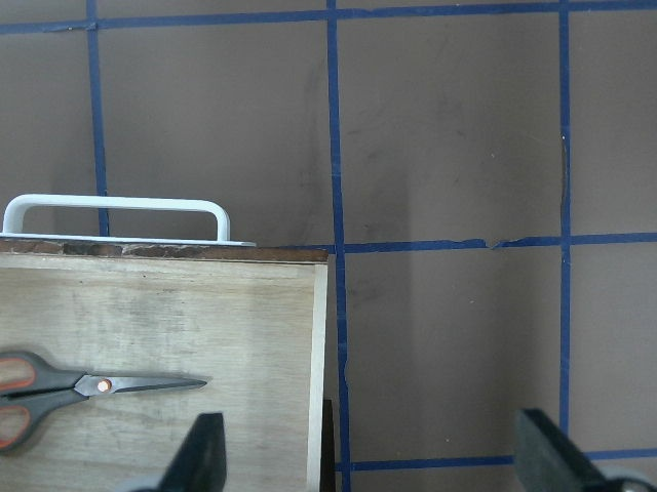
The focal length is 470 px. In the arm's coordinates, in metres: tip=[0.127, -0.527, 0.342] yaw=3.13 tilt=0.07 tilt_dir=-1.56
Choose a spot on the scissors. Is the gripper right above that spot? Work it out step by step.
Scissors: pixel (35, 388)
Spot straight below the gripper: (344, 294)
Gap right in the image ≈ -0.241 m
Gap up in the image ≈ -0.053 m
Image right, in the arm's axes = (cos(yaw), sin(yaw)) = (cos(3.13), sin(3.13)) = (-1.000, 0.012)
Image up, in the arm's axes = (-sin(yaw), cos(yaw)) = (-0.012, -1.000)
Move = gap right × image right + gap up × image up = -0.241 × (-1.000, 0.012) + (-0.053) × (-0.012, -1.000) = (0.242, 0.050) m
Target = tip + move = (0.127, -0.527) + (0.242, 0.050) = (0.369, -0.477) m
Length of the move = √(0.242² + 0.050²) = 0.247 m
Lined up (within 0.02 m)? 0.247 ≥ 0.02, so no
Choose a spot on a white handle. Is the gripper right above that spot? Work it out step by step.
White handle: pixel (22, 204)
Spot straight below the gripper: (344, 294)
Gap right in the image ≈ -0.241 m
Gap up in the image ≈ 0.089 m
Image right, in the arm's axes = (cos(yaw), sin(yaw)) = (cos(3.13), sin(3.13)) = (-1.000, 0.012)
Image up, in the arm's axes = (-sin(yaw), cos(yaw)) = (-0.012, -1.000)
Move = gap right × image right + gap up × image up = -0.241 × (-1.000, 0.012) + 0.089 × (-0.012, -1.000) = (0.240, -0.092) m
Target = tip + move = (0.127, -0.527) + (0.240, -0.092) = (0.367, -0.619) m
Length of the move = √(0.240² + (-0.092)²) = 0.257 m
Lined up (within 0.02 m)? 0.257 ≥ 0.02, so no
